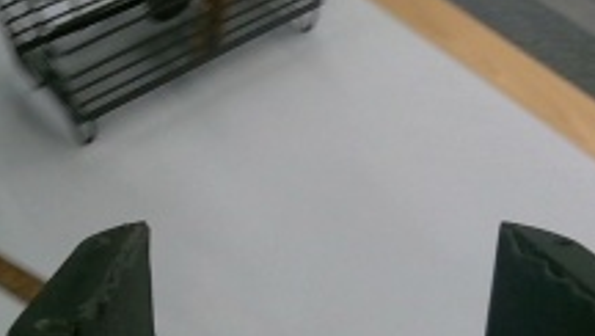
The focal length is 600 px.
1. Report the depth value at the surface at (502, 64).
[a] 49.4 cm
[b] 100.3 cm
[a] 49.4 cm
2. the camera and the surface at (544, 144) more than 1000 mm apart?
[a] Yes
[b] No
[b] No
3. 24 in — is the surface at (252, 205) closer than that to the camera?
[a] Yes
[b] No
[a] Yes
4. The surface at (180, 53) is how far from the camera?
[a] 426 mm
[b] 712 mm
[a] 426 mm
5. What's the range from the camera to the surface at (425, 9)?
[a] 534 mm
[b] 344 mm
[a] 534 mm
